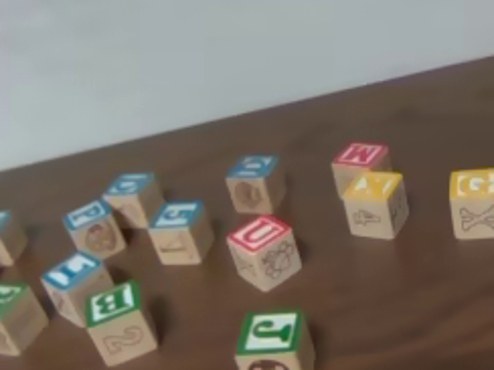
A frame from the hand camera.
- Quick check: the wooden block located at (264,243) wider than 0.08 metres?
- No
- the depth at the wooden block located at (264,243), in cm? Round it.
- Around 38 centimetres.
